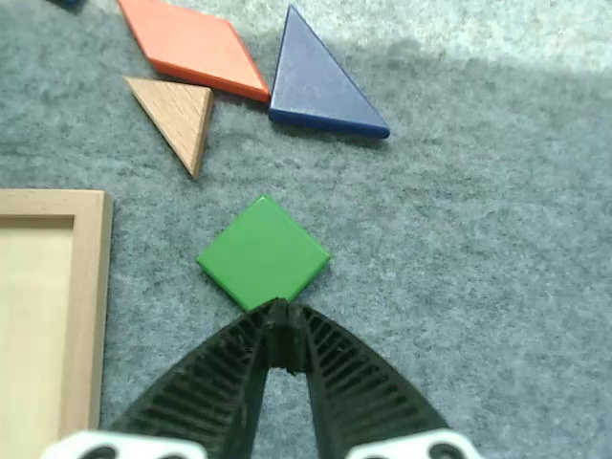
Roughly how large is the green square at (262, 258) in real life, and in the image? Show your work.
Actual size ≈ 3.5 cm
Opposite edges: (229, 226), (299, 293)
Apparent size = sqrt((299 - 229)^2 + (293 - 226)^2) = 97 px
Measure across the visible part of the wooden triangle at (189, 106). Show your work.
Actual size ≈ 2.5 cm
Opposite edges: (159, 128), (212, 90)
Apparent size = sqrt((212 - 159)^2 + (128 - 90)^2) = 65 px
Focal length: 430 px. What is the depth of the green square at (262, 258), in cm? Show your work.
Distance from the camera = focal length * actual size / apparent size = 430 * 3.5 / 97 = 15.5 cm
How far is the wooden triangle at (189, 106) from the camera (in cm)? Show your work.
Distance from the camera = focal length * actual size / apparent size = 430 * 2.5 / 65 = 16.5 cm
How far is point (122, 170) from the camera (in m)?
0.169
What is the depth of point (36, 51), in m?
0.175
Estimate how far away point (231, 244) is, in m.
0.157
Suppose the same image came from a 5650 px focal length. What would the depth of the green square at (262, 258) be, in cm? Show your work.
Distance from the camera = focal length * actual size / apparent size = 5650 * 3.5 / 97 = 203.9 cm
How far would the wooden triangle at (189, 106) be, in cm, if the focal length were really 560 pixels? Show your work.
Distance from the camera = focal length * actual size / apparent size = 560 * 2.5 / 65 = 21.5 cm
